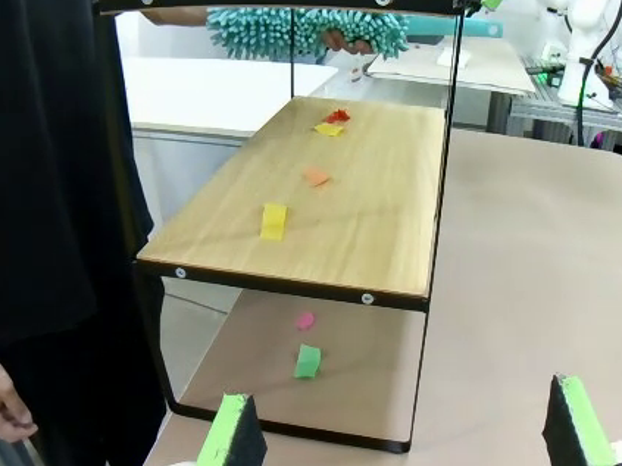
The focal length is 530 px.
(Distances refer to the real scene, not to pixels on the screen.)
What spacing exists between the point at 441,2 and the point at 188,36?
2156mm

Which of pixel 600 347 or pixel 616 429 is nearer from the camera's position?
pixel 616 429

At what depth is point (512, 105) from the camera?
181.9 cm

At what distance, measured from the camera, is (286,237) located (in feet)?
1.240

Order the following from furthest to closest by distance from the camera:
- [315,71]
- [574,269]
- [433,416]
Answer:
1. [315,71]
2. [574,269]
3. [433,416]

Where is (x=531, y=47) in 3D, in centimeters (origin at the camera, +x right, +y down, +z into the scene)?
(126.7, -109.3, 279.8)

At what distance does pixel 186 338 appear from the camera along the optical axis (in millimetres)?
1746

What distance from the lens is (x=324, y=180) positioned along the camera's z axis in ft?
1.515

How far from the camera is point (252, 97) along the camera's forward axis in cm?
124.0

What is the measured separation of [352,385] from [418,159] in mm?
223

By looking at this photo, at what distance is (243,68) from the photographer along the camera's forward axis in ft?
4.940

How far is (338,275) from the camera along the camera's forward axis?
1.106 feet

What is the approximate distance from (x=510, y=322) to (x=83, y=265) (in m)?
0.493

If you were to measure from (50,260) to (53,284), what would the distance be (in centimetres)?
2.9

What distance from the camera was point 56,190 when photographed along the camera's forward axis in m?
0.546

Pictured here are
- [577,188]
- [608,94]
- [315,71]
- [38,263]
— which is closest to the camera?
[38,263]

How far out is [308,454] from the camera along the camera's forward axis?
40.0 cm

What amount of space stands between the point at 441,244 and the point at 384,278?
358mm

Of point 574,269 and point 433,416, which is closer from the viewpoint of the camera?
point 433,416

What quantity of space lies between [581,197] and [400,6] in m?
0.691

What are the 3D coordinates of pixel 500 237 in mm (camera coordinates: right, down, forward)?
(254, 6, 685)

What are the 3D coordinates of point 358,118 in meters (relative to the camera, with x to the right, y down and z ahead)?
(0.053, -0.133, 0.608)
